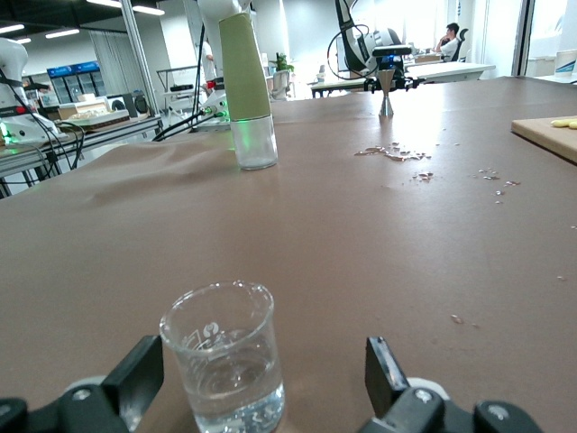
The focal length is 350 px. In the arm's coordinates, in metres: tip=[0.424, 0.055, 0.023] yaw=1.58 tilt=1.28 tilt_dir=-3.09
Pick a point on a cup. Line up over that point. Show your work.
Cup: at (217, 329)
Where the gripper would land: (267, 345)
Offset right in the picture ≈ -0.026 m
Offset up in the picture ≈ 0.010 m
Picture right, in the arm's axes = (cos(yaw), sin(yaw)) = (cos(1.58), sin(1.58)) = (-0.009, 1.000)
Picture up, in the arm's axes = (-sin(yaw), cos(yaw)) = (-1.000, -0.009)
Move = offset right × picture right + offset up × picture up = -0.026 × (-0.009, 1.000) + 0.010 × (-1.000, -0.009) = (-0.010, -0.026) m
New position = tip + move = (0.424, 0.055) + (-0.010, -0.026) = (0.414, 0.029) m
Distance to move = √((-0.010)² + (-0.026)²) = 0.028 m
Lined up to begin with (within 0.02 m)? 0.028 ≥ 0.02, so no
